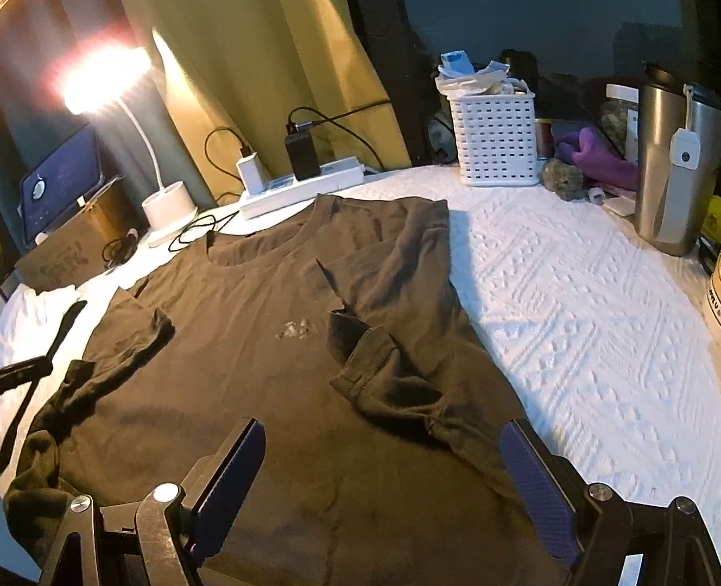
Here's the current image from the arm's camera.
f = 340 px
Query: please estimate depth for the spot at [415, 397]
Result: 17 cm
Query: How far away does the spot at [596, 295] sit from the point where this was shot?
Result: 20 cm
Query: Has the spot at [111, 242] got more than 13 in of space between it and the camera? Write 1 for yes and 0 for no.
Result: 1
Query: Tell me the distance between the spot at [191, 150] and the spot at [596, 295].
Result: 59 cm
